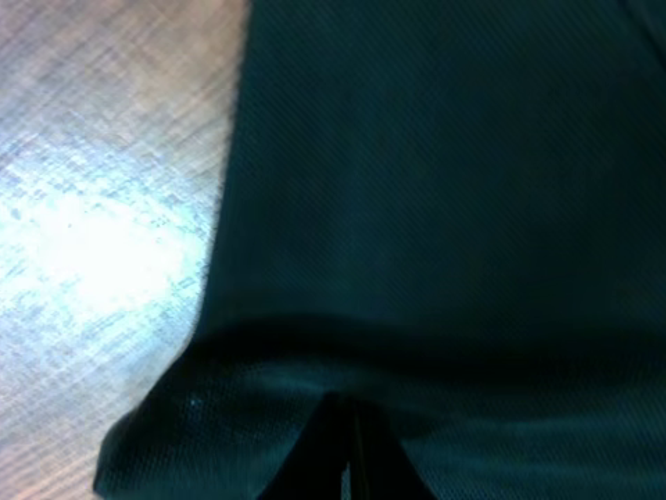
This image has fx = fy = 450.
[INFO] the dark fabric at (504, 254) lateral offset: 30 mm right
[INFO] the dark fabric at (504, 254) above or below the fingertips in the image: above
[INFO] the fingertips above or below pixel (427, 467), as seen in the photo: above
